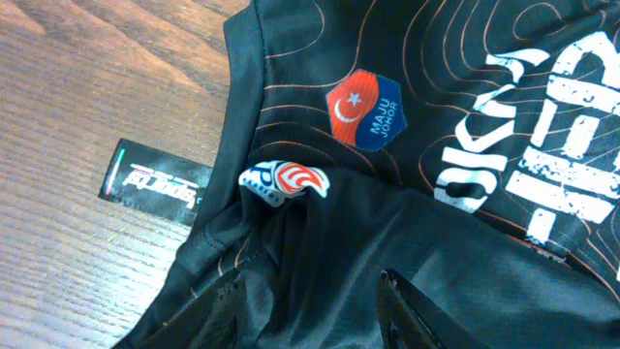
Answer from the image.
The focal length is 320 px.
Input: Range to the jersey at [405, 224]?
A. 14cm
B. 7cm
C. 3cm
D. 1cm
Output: A
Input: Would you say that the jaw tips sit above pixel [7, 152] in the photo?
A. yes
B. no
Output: B
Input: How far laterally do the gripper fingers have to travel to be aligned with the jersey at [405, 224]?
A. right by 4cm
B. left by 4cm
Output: A
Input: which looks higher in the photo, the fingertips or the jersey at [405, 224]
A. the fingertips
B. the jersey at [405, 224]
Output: B
